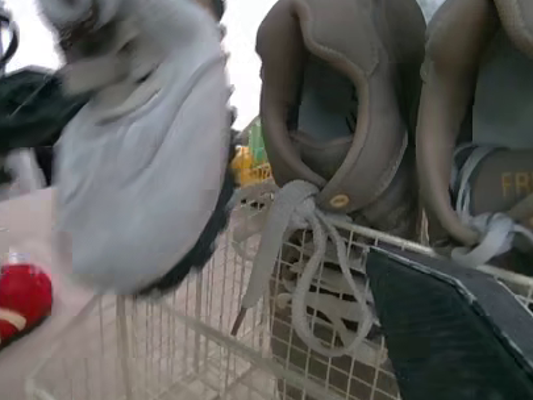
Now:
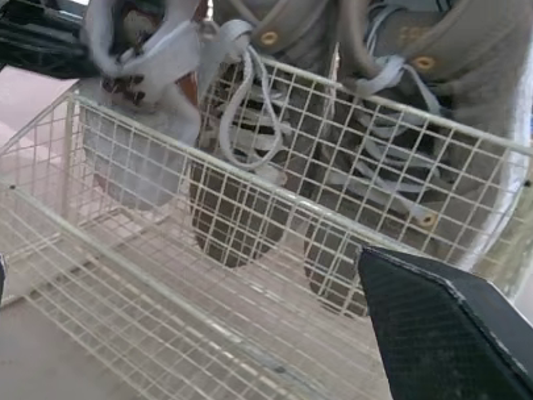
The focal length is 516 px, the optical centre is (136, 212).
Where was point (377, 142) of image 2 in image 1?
hidden
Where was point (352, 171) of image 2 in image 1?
hidden
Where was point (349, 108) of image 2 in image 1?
hidden
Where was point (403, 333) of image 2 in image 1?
on the gripper
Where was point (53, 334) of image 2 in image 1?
out of view
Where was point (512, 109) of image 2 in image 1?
out of view
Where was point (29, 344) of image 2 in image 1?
out of view
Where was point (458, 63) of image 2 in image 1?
out of view
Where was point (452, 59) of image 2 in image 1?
out of view
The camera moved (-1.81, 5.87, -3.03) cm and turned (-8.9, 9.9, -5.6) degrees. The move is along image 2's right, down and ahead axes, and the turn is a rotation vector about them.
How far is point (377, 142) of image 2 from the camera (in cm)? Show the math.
Same point in image 1: hidden, so can't triangulate
Depth ≈ 27.5 cm
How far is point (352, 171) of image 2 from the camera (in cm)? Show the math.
Same point in image 1: hidden, so can't triangulate
Depth ≈ 28.5 cm
